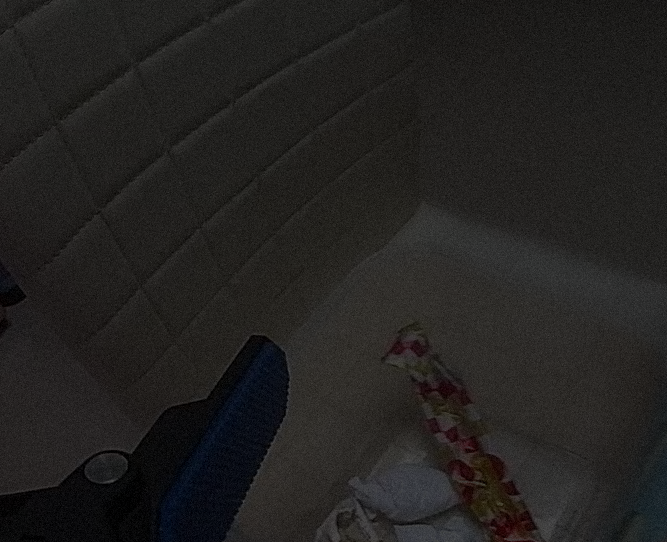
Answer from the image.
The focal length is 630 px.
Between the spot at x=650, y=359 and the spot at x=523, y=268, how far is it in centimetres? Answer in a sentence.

The straight-line distance between the spot at x=523, y=268 and the spot at x=650, y=359 is 27.2 centimeters.

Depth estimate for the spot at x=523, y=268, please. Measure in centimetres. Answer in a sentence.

The spot at x=523, y=268 appears at a camera distance of 60.6 centimeters.

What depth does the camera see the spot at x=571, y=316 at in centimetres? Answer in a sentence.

Along the camera's viewing axis, the spot at x=571, y=316 is 37.8 centimeters out.

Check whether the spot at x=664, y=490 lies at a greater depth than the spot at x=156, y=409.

No

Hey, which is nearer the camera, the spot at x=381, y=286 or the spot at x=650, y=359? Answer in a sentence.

Checking the spot at x=381, y=286 against the spot at x=650, y=359, the one with less depth is the spot at x=650, y=359.

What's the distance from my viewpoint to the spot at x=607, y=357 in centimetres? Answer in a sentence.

Seen from the camera, the spot at x=607, y=357 lies at a depth of 38.0 centimeters.

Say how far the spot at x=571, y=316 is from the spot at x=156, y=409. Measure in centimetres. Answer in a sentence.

Measured in 3D, the distance from the spot at x=571, y=316 to the spot at x=156, y=409 is 31.2 centimeters.

